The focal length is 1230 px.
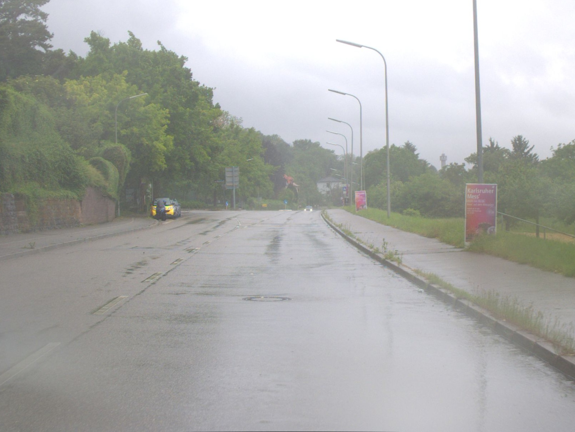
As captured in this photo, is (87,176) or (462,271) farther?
(87,176)

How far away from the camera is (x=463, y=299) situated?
55.5ft

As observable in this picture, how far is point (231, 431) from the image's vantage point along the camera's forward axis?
26.7ft

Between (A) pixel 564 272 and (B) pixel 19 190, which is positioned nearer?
(A) pixel 564 272

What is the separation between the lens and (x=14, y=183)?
47.7 m

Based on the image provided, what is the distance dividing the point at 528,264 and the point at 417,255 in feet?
17.0

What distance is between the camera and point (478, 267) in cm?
2374

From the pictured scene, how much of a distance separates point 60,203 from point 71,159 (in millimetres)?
5401

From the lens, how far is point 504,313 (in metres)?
14.7

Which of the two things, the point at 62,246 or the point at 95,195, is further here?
the point at 95,195

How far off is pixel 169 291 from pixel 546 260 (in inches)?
298

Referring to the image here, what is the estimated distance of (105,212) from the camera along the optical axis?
207ft

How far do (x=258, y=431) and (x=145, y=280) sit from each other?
14.3 metres

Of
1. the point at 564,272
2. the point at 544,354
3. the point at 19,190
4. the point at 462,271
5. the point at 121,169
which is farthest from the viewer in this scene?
the point at 121,169

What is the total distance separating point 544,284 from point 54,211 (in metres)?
34.1

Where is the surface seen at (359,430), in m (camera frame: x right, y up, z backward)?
(0.48, -1.43, -8.28)

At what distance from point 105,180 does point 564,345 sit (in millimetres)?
50428

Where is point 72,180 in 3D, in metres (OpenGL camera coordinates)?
(-10.13, 1.67, -57.94)

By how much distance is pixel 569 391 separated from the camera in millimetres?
9909

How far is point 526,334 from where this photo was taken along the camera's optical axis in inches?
507

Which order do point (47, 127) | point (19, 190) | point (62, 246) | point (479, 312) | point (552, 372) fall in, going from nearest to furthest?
point (552, 372) → point (479, 312) → point (62, 246) → point (19, 190) → point (47, 127)

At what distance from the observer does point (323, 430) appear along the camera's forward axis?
8170 millimetres

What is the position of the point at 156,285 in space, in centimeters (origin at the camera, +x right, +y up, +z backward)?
(-225, -118, -2118)
